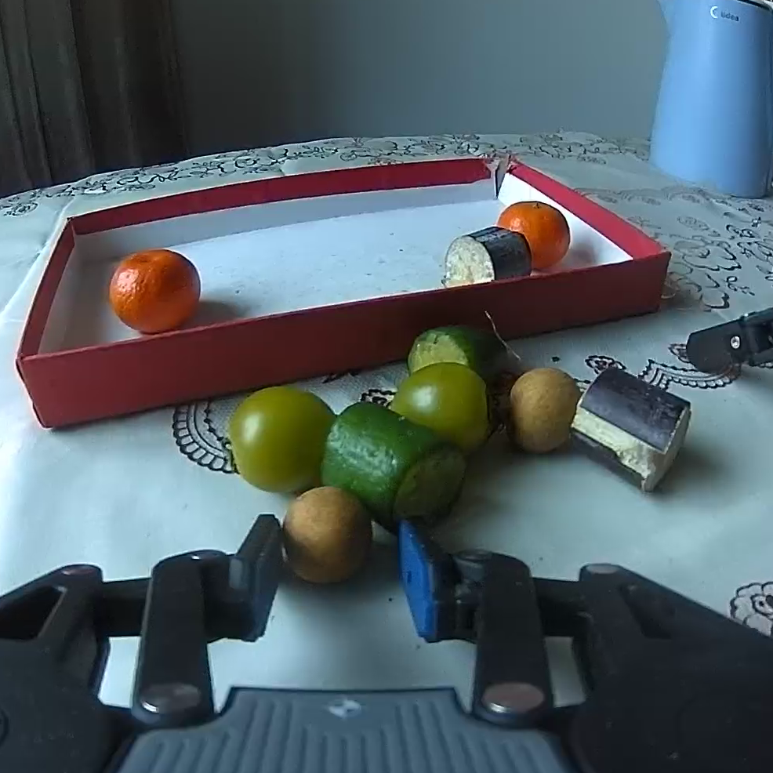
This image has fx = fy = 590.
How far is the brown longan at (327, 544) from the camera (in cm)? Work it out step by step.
Real span ≈ 2.6 cm
Endpoints: (327, 486), (327, 585)
Span in the image = 585 - 486 = 99 px
Depth = focal length × real span / span in the image = 590 × 2.6 / 99 = 15.5 cm
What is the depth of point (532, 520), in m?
0.175
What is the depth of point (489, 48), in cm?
101.0
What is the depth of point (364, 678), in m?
0.133
